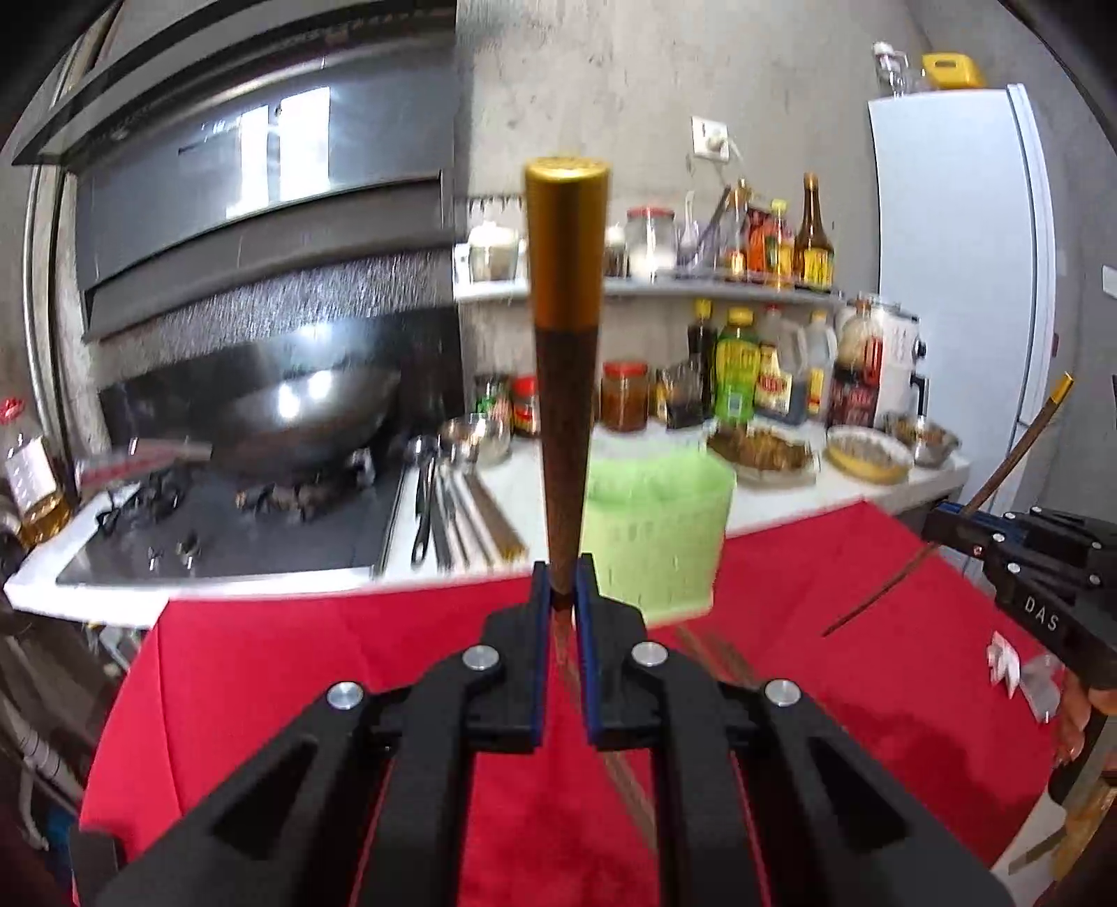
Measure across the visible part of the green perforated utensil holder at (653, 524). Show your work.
Real size ≈ 15.8 cm
Opposite edges: (648, 621), (663, 456)
Size in pixels = √((663 - 648)² + (621 - 456)²) = 166 px
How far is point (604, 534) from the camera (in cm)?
33.0
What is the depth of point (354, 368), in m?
0.699
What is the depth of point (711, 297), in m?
0.792
